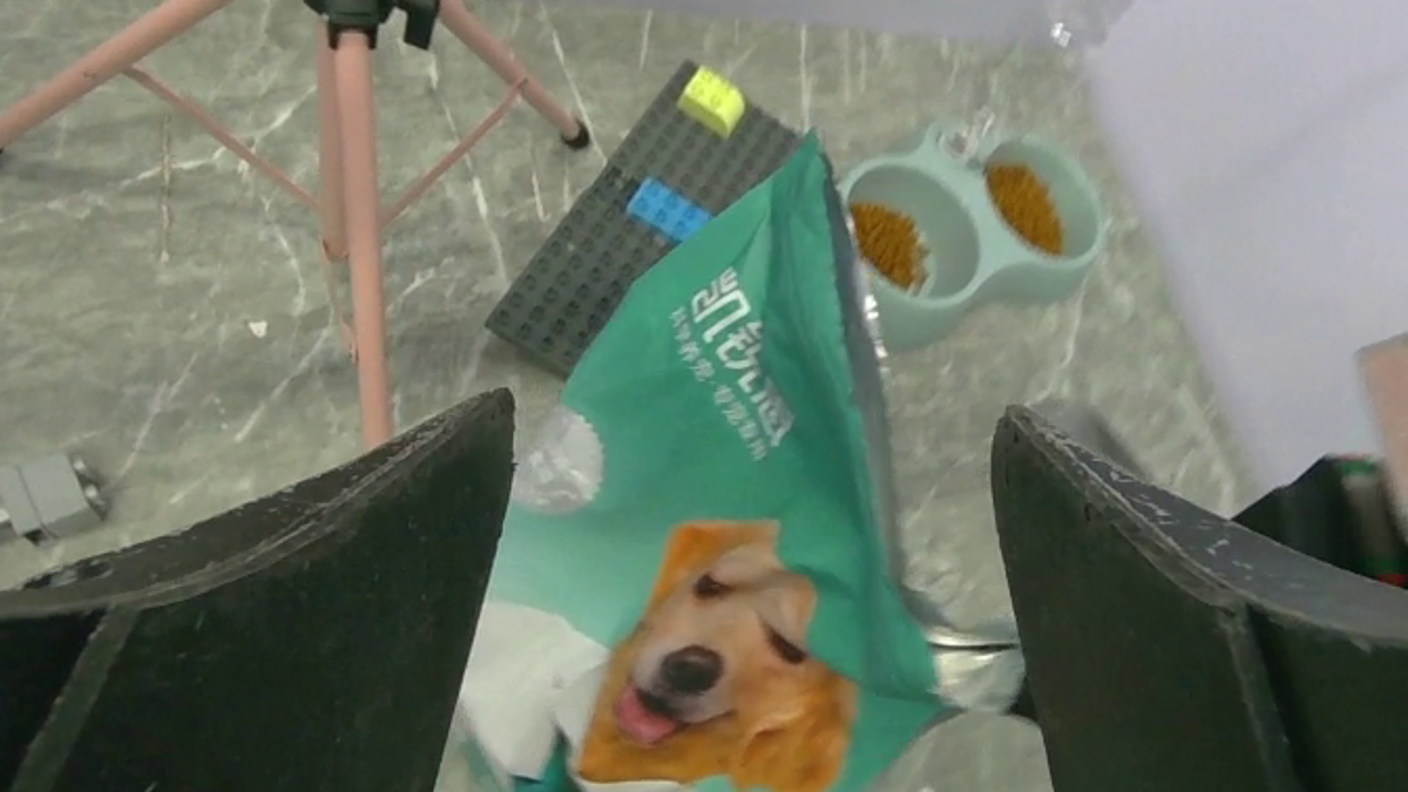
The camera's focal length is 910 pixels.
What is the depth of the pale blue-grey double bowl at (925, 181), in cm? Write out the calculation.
Real size ≈ 15.9 cm
Edge pixels: (941, 121), (1001, 300)
Size in pixels = √((1001 - 941)² + (300 - 121)²) = 189 px
Distance from the camera = focal length × real size / size in pixels = 910 × 15.9 / 189 = 76.6 cm
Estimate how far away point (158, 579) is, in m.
0.074
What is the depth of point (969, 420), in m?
0.720
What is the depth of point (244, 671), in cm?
7.6
